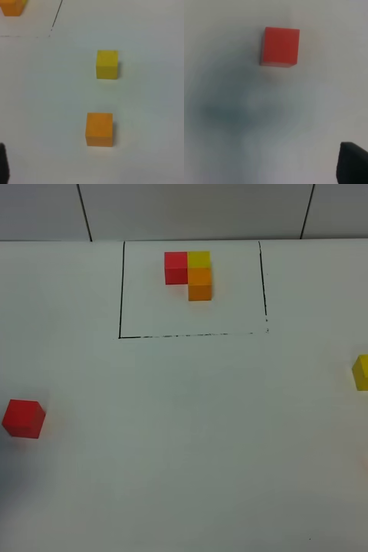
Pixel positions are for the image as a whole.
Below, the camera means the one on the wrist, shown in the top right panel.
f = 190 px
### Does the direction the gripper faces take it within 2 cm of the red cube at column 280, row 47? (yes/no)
no

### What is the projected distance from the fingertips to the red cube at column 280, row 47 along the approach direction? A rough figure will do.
approx. 15 cm

